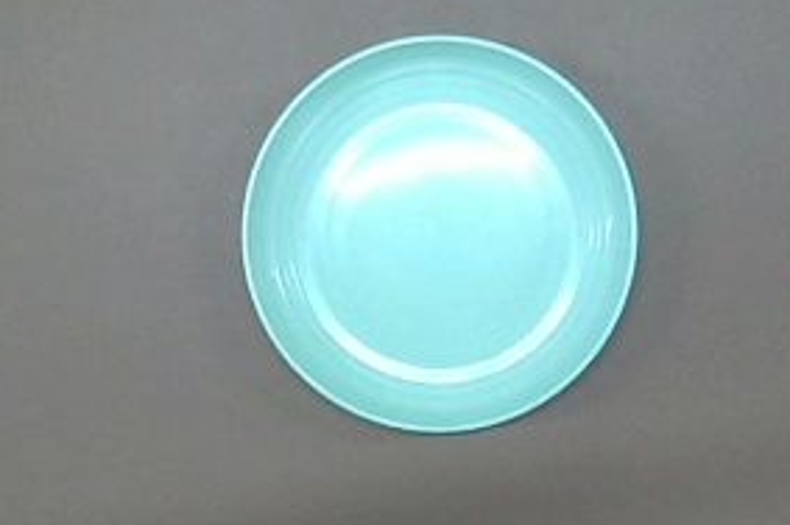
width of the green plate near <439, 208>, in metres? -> approx. 0.196m
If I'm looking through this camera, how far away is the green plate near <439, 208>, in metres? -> approx. 0.556m
